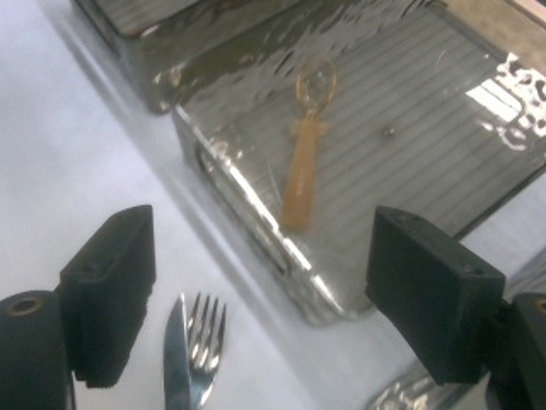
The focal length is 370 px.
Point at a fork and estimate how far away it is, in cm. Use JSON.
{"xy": [205, 328], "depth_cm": 22.1}
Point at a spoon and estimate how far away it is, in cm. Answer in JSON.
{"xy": [318, 74], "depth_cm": 28.0}
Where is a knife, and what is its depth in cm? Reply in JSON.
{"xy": [174, 339], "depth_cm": 21.3}
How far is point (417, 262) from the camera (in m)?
0.080
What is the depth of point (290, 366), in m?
0.212
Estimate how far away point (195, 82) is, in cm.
21.4
